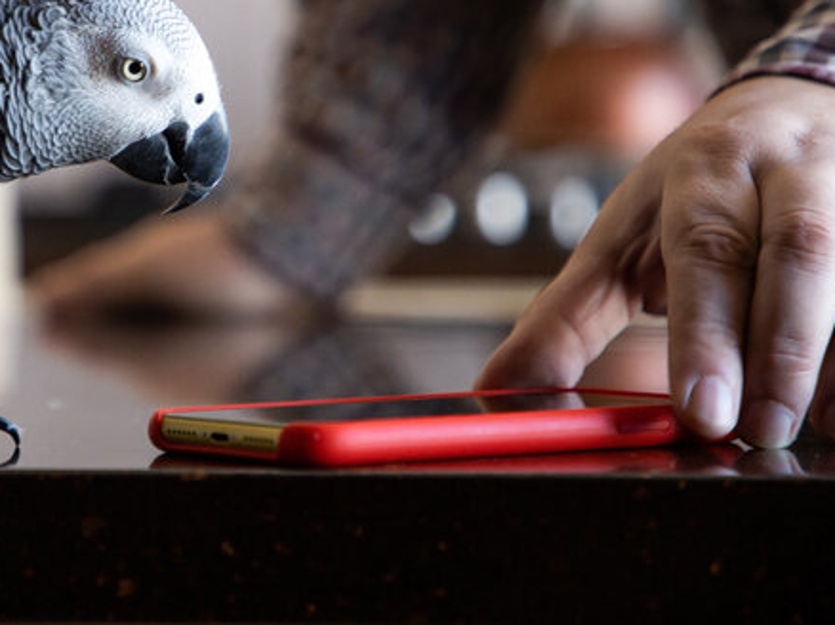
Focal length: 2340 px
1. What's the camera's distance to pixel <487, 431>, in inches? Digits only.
22.6
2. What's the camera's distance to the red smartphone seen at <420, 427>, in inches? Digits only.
22.5
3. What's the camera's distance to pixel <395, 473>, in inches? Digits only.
21.7
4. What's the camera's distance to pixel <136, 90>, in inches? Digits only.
25.5
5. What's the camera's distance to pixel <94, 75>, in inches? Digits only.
25.1
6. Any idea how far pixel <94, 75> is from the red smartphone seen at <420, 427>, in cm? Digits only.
13.7
